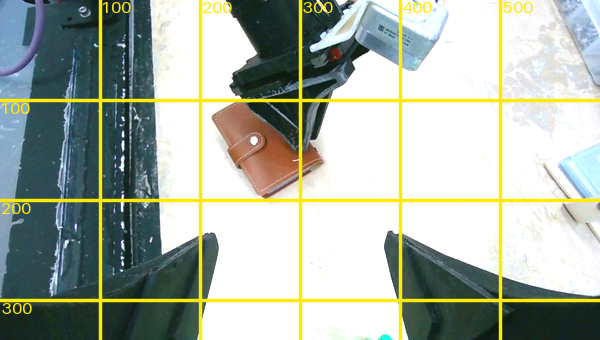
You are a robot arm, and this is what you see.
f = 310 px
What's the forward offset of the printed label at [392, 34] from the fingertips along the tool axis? 9.0 centimeters in the pointing direction.
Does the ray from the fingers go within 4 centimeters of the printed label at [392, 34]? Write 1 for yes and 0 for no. 0
